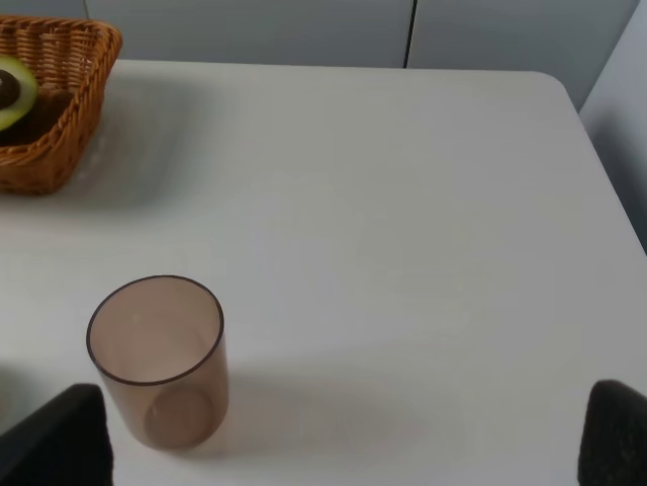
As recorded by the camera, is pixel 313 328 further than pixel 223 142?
No

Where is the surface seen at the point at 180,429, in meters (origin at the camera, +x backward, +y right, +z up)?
(-0.343, -0.079, -0.102)

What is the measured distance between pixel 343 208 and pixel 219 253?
0.112 m

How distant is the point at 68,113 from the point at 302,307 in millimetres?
236

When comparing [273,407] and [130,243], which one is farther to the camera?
[130,243]

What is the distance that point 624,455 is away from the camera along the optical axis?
0.103m

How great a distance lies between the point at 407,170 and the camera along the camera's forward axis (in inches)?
21.67

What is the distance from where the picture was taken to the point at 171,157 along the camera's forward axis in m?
0.550

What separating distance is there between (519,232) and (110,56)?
37.8 cm

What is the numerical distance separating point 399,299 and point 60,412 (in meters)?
0.366

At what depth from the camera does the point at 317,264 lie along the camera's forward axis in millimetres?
473

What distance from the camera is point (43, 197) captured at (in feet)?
1.673

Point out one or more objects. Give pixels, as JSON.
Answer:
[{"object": "basket", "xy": [61, 112]}]

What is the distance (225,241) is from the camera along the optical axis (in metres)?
0.486

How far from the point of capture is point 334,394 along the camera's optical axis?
1.312 ft

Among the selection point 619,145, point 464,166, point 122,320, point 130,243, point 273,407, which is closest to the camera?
point 122,320

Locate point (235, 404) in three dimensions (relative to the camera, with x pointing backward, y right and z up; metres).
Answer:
(-0.392, -0.055, -0.101)

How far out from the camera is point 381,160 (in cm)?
55.9
